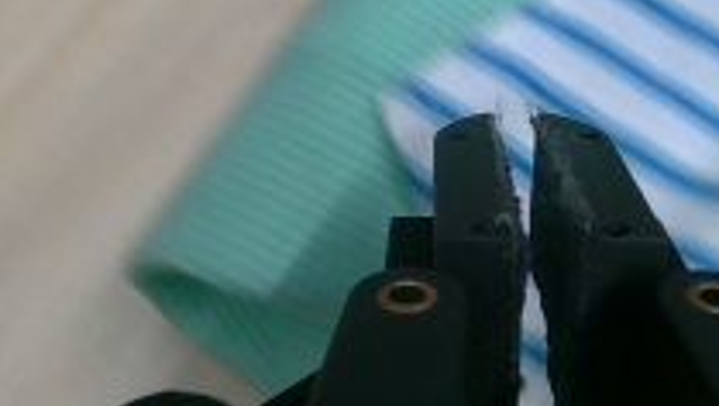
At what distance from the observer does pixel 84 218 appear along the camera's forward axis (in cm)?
16.7

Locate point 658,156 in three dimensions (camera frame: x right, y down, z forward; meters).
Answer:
(0.061, -0.009, 0.146)

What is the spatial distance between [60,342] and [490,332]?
110 millimetres

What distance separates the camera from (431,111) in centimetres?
14.5

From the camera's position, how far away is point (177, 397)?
0.215 feet

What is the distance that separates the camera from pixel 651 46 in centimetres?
15.4

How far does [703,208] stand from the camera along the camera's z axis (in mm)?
142

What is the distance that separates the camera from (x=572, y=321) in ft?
0.254

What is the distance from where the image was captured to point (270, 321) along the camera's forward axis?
0.442 ft

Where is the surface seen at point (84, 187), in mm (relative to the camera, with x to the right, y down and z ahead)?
(-58, -4, 169)

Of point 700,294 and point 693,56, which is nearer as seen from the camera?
point 700,294

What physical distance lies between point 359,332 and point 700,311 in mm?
31

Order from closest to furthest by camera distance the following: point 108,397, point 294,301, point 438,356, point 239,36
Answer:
point 438,356, point 294,301, point 108,397, point 239,36

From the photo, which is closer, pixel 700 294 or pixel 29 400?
pixel 700 294

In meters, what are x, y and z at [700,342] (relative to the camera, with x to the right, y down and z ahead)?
(0.029, 0.012, 0.062)

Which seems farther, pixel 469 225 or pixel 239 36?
pixel 239 36

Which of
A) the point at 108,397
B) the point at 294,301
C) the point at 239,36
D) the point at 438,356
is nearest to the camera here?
the point at 438,356

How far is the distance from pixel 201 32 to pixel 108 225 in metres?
0.049

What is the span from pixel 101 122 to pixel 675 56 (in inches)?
5.04

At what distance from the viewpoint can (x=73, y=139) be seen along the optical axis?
6.79 inches

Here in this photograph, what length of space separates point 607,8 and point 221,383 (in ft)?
0.366

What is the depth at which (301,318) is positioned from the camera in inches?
5.29
